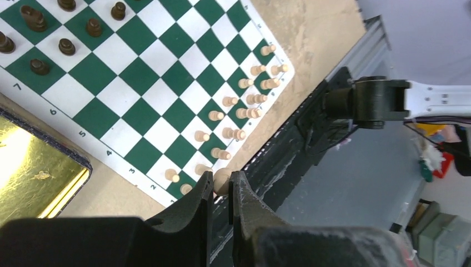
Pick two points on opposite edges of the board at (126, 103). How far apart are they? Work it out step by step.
Actual size ≈ 34.6 cm
Edges: (18, 103), (272, 103)
Size in the image = 272 - 18 = 254 px
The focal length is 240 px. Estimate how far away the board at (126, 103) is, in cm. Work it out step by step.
Depth = focal length * actual size / size in the image = 240 * 34.6 / 254 = 32.7 cm
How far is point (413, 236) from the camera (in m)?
1.695
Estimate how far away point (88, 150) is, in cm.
28.2
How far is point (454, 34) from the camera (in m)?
0.529
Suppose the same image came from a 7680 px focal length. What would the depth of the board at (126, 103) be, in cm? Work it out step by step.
Depth = focal length * actual size / size in the image = 7680 * 34.6 / 254 = 1046.2 cm
